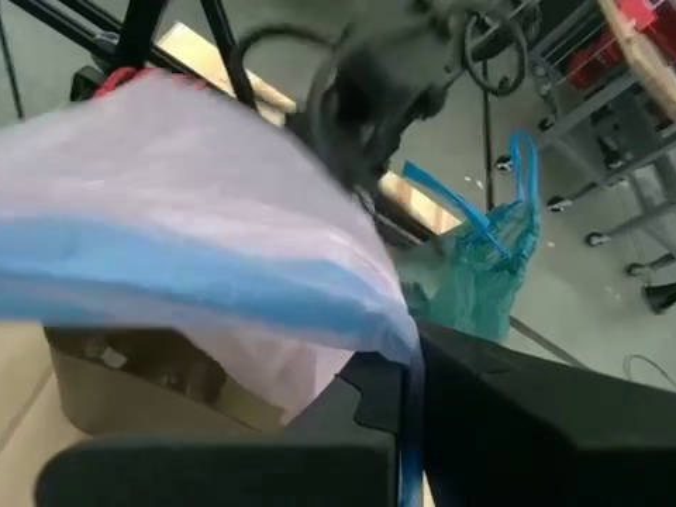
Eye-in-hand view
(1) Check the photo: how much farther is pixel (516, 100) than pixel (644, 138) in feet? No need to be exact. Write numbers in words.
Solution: two feet
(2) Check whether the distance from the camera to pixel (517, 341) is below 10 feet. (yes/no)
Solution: yes
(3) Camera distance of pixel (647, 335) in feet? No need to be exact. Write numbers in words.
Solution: eleven feet
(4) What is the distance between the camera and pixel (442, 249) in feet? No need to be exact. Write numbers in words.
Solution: two feet
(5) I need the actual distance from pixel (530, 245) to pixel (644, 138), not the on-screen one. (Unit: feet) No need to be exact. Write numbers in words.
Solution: eleven feet
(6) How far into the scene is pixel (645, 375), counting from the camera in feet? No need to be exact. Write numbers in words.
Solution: ten feet
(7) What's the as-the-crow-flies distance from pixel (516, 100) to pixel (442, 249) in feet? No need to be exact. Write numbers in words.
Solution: twelve feet
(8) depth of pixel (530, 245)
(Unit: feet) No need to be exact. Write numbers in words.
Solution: two feet
